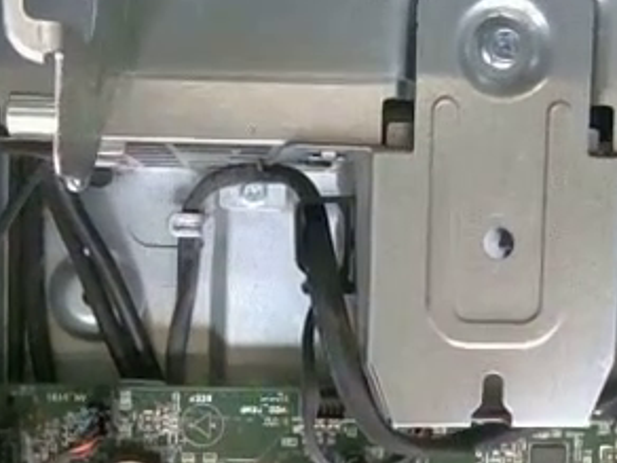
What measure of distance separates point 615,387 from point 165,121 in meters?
0.16

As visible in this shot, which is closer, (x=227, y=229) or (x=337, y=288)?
(x=337, y=288)

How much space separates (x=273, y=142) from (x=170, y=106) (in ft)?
0.07

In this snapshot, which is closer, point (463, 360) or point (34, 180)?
point (463, 360)

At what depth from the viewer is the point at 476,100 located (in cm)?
16.0

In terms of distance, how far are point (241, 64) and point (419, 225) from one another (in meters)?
0.04

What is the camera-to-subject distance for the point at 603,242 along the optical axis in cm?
16.3

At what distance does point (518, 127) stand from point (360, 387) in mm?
59

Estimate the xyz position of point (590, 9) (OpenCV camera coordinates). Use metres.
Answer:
(0.053, -0.042, 0.162)

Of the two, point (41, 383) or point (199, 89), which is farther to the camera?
point (41, 383)

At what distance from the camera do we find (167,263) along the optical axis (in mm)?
254

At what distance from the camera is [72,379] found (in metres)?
0.25

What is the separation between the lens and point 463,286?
0.16 m

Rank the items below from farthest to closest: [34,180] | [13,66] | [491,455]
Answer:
[491,455] > [34,180] > [13,66]

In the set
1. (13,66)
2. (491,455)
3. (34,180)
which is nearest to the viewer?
(13,66)

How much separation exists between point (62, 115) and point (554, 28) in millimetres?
101

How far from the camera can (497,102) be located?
0.525 feet

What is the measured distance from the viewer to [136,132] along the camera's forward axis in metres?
0.16

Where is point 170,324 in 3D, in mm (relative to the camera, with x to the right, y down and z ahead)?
(-42, 29, 253)

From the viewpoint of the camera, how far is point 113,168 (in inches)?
9.95

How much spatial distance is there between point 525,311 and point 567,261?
13 mm

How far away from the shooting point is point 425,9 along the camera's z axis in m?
0.16

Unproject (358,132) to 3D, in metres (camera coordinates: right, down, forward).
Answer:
(0.009, -0.019, 0.160)
